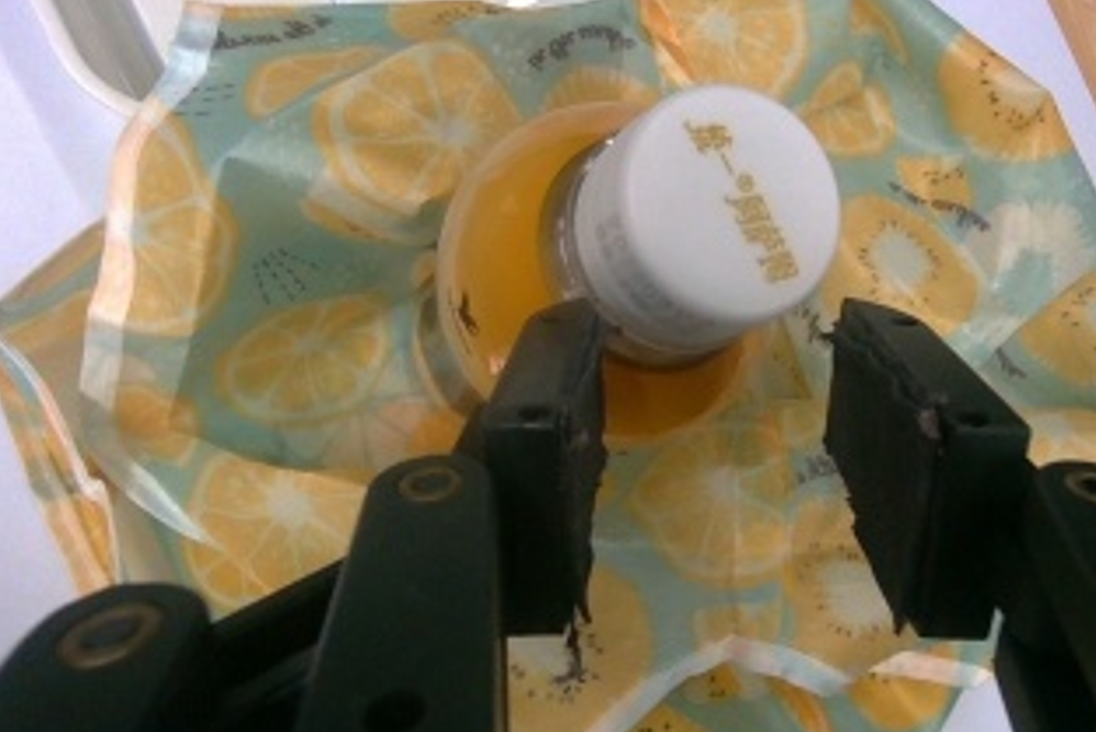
After rotating the picture half a turn, is the cap seen at column 709, row 215 on the right or left of the bottle seen at column 498, row 239? Left
A box must be placed so both the bottle seen at column 498, row 239 and the cap seen at column 709, row 215 are to its right in the image. Which one should it sit just beside, the cap seen at column 709, row 215 or the bottle seen at column 498, row 239? The bottle
If the gripper traveled in a straight line from the camera to each object, which trip would be longer, the bottle seen at column 498, row 239 or the cap seen at column 709, row 215? The bottle
